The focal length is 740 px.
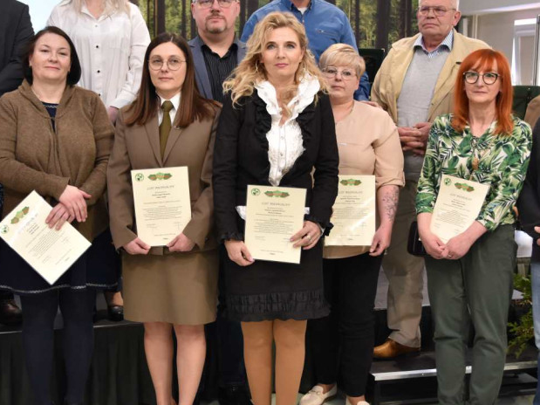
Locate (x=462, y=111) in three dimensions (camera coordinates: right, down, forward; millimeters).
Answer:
(738, -350, 2878)

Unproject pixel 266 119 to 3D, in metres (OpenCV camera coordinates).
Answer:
(-0.01, -0.29, 2.59)

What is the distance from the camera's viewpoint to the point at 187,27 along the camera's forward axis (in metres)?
8.51

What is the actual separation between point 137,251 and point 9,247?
1.75 feet

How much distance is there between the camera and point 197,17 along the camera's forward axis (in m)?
3.23

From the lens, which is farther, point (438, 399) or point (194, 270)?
point (438, 399)

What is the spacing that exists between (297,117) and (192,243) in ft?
1.92

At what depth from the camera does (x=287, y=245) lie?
260cm

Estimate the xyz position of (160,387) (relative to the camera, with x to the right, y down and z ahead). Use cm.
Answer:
(-44, 74, 294)

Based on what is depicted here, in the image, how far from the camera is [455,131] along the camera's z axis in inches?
114

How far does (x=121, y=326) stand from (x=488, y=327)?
5.09 feet

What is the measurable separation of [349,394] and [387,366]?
25 centimetres

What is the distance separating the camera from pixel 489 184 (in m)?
2.84

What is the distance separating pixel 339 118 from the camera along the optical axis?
9.69ft

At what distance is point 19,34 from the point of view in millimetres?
3259

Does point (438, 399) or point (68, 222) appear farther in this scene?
point (438, 399)

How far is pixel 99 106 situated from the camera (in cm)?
284

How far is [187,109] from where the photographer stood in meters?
2.69

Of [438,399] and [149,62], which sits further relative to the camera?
[438,399]

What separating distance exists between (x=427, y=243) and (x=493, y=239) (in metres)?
0.25

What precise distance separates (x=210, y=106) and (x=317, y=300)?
0.82 metres
